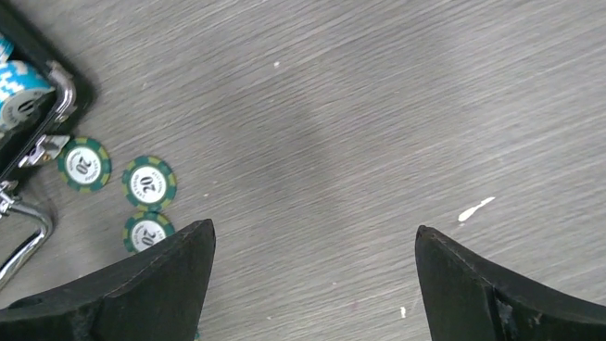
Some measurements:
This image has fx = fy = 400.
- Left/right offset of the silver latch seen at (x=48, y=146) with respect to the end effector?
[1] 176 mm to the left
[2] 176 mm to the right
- [1]
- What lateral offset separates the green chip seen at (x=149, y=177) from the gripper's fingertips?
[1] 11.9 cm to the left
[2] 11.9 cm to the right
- [1]
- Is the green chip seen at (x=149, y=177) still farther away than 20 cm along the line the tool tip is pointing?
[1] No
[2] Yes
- [1]
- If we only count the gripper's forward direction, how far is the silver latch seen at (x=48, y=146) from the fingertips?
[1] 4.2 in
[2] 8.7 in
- [1]
